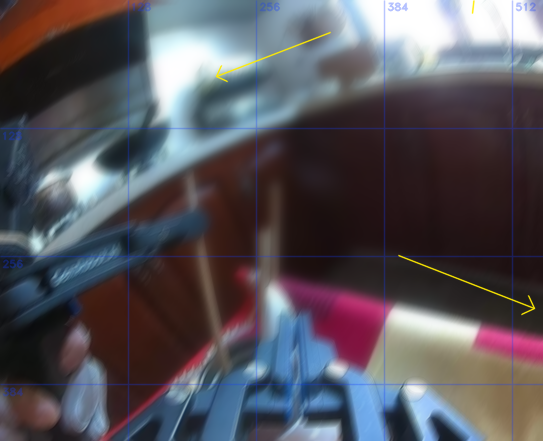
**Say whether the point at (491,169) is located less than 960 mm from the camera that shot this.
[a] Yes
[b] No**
a

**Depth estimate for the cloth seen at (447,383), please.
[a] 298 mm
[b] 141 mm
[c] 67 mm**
b

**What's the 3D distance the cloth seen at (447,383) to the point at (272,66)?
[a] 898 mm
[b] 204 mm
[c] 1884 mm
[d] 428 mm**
c

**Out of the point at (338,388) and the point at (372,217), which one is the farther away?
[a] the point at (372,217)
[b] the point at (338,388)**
a

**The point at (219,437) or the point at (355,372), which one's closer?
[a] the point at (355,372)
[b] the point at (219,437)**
b

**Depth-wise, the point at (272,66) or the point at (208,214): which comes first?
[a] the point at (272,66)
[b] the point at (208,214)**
b

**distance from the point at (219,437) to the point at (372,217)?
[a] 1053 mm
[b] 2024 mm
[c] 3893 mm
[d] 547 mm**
a

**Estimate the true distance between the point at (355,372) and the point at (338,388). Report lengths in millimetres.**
9 mm.

